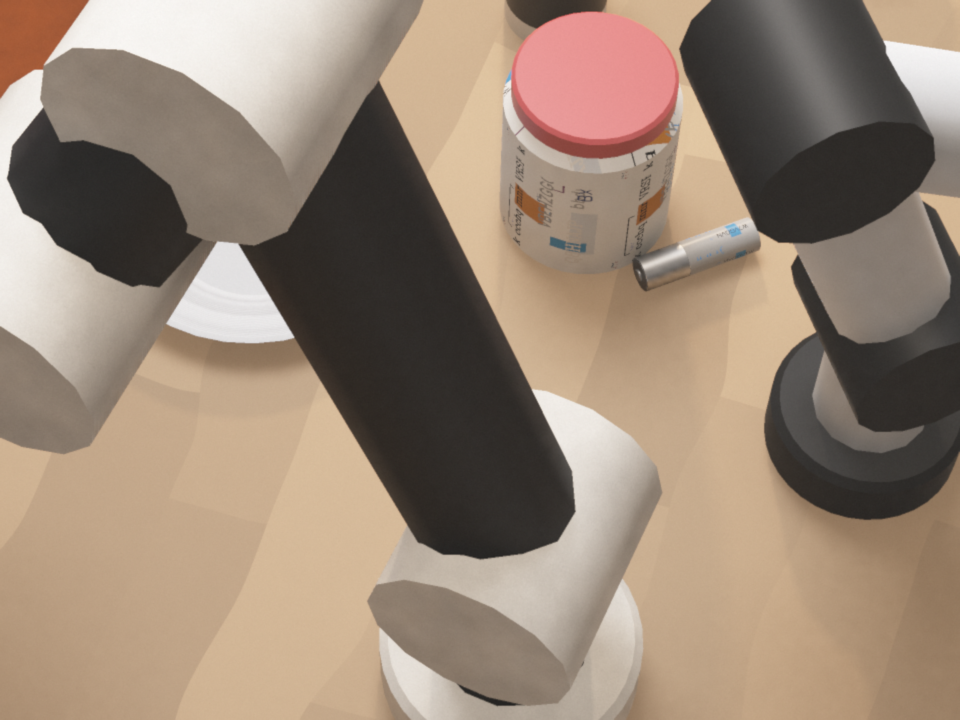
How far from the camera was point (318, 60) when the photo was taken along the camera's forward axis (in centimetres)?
71.7

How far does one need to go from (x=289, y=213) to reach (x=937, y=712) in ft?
1.579

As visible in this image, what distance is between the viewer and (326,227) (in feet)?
2.533

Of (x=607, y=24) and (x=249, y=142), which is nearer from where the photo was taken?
(x=249, y=142)

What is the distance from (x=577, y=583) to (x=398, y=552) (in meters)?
0.074

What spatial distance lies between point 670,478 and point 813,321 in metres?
0.122

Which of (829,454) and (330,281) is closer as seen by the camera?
(330,281)

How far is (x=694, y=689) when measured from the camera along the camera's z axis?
1.070 meters

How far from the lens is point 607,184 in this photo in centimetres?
111.5

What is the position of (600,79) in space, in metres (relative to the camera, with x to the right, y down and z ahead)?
(0.058, -0.135, 1.111)

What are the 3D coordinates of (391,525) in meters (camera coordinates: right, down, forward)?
(-0.043, 0.080, 1.112)

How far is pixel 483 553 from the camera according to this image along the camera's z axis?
0.913m

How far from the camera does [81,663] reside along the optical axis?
107.3 cm

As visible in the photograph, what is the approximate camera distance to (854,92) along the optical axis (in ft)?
2.734

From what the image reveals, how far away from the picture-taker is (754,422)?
3.756ft

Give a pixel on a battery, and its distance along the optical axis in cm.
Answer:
(696, 254), 117.6 cm

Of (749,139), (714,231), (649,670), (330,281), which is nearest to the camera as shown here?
(330,281)

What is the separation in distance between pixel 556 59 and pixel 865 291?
232mm
